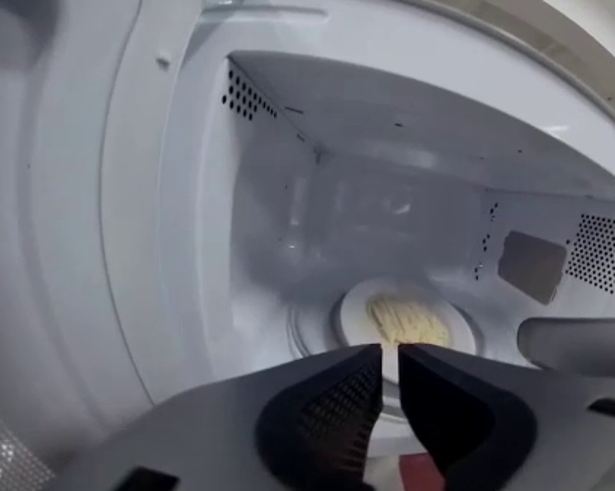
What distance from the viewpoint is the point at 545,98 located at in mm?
41

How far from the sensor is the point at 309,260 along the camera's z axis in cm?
33.5

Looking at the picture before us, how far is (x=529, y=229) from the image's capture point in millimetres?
177

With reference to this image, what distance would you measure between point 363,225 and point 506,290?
228 mm

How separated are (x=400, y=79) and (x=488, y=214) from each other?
327mm

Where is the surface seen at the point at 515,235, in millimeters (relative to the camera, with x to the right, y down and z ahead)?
(268, -11, 203)

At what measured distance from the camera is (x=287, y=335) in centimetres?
19.3

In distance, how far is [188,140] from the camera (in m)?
0.068

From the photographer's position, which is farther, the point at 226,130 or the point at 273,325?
the point at 273,325

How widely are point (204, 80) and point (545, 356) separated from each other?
18.7 cm

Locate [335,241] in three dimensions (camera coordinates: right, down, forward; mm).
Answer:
(43, -7, 338)

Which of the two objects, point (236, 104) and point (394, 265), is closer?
point (236, 104)

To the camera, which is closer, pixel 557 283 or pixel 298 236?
pixel 557 283

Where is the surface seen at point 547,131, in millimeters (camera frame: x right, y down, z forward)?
(88, -45, 44)

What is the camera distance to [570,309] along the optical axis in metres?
0.107

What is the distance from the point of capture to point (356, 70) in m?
0.059

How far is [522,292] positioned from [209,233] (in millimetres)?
310

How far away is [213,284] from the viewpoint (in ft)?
0.317

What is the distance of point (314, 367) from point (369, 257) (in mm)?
273

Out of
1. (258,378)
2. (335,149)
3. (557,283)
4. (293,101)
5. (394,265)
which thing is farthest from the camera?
(394,265)

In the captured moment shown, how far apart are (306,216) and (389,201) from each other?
0.412ft

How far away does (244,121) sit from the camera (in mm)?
89

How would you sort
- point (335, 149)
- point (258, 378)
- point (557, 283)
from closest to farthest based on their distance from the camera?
point (258, 378) → point (557, 283) → point (335, 149)
